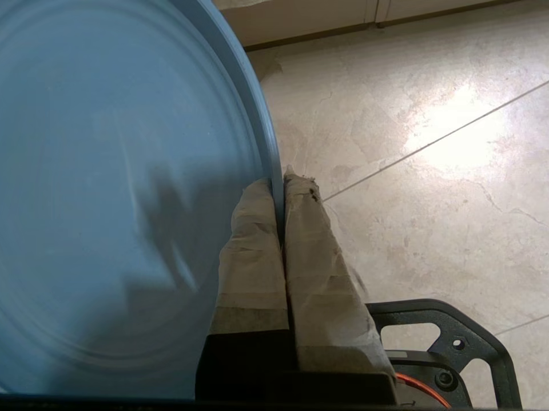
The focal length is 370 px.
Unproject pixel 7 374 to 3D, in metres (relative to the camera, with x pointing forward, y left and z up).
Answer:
(0.163, 0.127, -0.081)

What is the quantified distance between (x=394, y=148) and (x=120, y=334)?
0.57 m

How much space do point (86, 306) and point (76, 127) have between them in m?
0.09

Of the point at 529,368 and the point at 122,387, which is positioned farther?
the point at 529,368

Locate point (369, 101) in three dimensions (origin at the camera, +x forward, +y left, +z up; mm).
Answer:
(640, -161, 178)

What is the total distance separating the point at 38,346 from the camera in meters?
0.17

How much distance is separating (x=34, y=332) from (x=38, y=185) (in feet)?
0.24

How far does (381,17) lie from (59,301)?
58.3cm

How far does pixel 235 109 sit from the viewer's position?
140mm

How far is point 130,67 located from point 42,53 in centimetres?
3.9

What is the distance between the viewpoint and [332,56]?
0.64 m

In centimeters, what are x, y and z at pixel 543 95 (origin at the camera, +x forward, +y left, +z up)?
(59.0, -41.5, 17.1)

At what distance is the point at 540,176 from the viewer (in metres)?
0.60

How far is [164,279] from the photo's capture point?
0.547 feet

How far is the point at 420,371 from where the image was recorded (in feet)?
0.67

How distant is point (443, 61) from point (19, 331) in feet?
2.18

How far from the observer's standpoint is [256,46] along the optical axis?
2.129 ft

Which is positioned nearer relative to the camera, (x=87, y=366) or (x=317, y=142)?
(x=87, y=366)

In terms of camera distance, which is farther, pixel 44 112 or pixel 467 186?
pixel 467 186

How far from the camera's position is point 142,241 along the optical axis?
0.545 ft

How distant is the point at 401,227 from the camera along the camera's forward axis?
64.8cm
